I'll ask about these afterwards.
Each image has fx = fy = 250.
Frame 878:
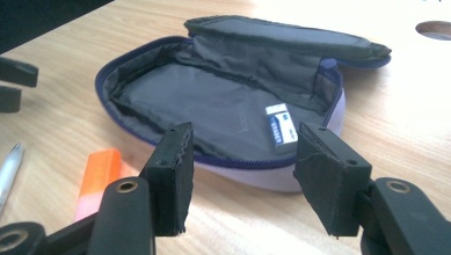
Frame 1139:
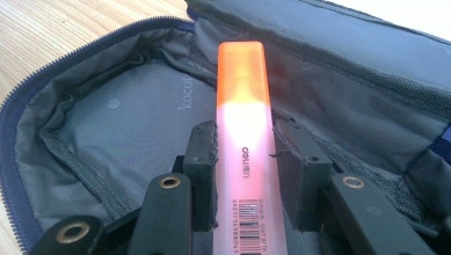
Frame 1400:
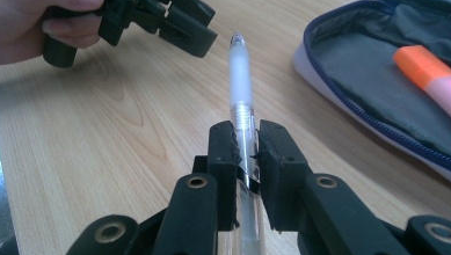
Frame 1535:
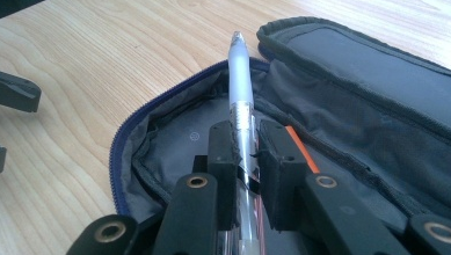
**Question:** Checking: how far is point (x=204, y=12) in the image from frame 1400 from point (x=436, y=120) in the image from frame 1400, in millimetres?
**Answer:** Approximately 205 millimetres

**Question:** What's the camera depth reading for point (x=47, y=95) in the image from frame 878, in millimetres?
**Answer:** Approximately 300 millimetres

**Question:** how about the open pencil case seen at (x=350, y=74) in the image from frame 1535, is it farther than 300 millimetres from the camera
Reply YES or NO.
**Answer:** NO

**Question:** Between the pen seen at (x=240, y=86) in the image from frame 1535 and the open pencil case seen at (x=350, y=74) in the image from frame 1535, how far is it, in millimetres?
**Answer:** Approximately 78 millimetres

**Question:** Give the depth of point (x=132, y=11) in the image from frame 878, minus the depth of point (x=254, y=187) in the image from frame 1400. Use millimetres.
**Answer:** 375 millimetres

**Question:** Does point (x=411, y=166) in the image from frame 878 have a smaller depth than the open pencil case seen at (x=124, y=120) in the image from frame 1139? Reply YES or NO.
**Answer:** NO

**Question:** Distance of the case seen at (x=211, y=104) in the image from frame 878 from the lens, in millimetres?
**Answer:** Approximately 239 millimetres

